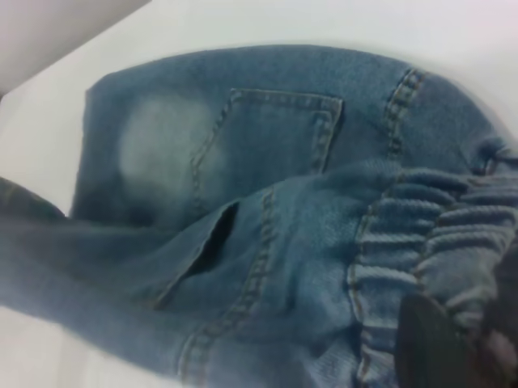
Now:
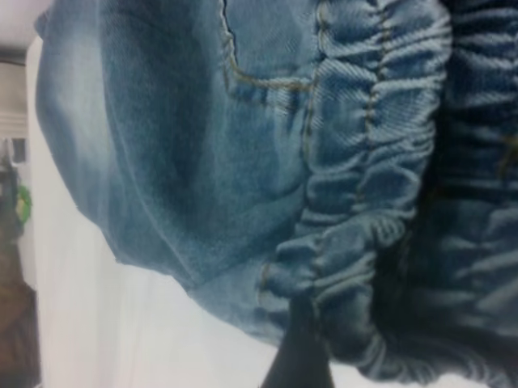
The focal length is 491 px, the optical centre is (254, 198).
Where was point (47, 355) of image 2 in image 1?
out of view
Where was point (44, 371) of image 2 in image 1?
out of view
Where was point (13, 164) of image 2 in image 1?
out of view
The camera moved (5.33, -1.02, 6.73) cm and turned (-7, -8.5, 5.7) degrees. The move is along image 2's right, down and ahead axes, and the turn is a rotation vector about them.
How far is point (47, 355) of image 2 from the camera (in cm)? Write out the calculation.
Same point in image 1: out of view, so can't triangulate
Depth by eye ≈ 78.6 cm
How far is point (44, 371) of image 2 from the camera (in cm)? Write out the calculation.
Same point in image 1: out of view, so can't triangulate
Depth by eye ≈ 82.3 cm
